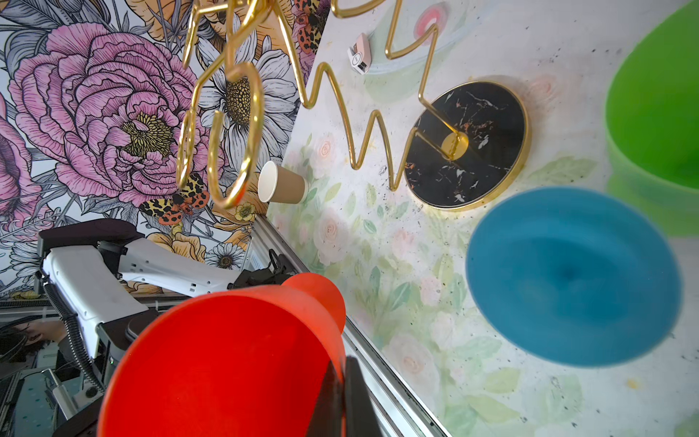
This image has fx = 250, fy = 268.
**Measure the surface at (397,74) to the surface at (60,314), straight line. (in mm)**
Approx. 588 mm.

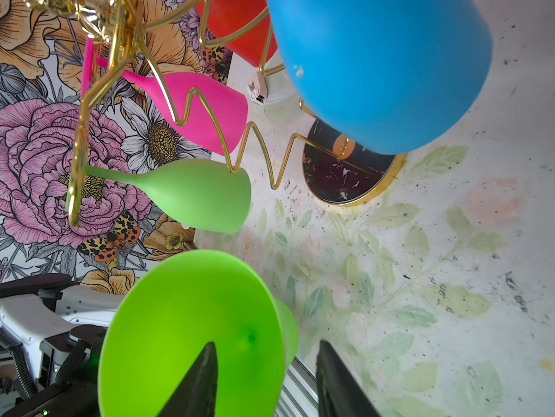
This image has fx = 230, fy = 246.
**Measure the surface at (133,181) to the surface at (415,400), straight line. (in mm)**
Approx. 367 mm.

